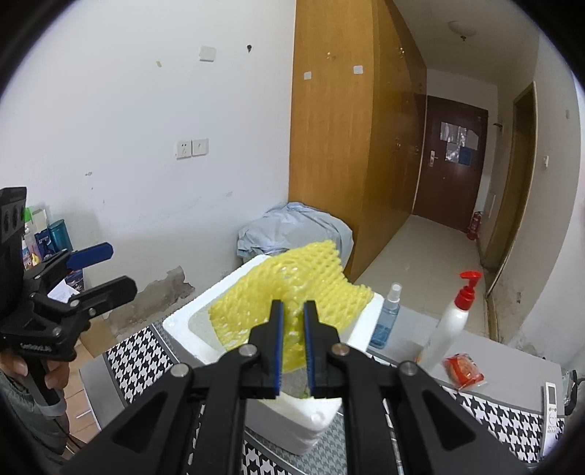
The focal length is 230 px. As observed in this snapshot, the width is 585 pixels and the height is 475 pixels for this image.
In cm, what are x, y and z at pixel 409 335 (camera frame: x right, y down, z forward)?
(23.0, 17.1, 37.5)

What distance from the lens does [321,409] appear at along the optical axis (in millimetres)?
129

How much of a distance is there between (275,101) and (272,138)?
0.26 m

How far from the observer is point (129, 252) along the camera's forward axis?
0.87 meters

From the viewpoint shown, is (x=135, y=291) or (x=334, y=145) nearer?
(x=135, y=291)

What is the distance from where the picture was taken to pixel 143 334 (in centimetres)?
34.6

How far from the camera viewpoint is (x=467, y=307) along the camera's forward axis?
226 mm

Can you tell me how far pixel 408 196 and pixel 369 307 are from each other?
9.961 feet

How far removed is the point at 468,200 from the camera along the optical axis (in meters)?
2.65

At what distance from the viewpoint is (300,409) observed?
5.06 inches

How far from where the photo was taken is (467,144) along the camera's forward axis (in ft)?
7.68

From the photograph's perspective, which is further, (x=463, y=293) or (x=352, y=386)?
(x=463, y=293)

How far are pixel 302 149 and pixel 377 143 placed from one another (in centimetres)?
51.0

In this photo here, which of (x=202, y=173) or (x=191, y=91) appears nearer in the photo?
(x=191, y=91)

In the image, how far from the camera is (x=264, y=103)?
3.824 ft

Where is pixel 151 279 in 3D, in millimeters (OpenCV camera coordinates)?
(-743, 163, 1001)

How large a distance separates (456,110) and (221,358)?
393.7cm

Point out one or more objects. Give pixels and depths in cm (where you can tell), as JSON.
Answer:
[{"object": "blue spray bottle", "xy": [387, 317], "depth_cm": 33.0}, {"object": "remote", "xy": [550, 405]}, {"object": "white pump bottle", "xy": [452, 320], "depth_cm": 23.3}, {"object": "white foam box", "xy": [176, 320], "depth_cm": 19.4}, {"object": "red packet", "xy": [463, 368], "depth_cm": 26.3}, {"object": "yellow foam net sleeve", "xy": [292, 282]}]
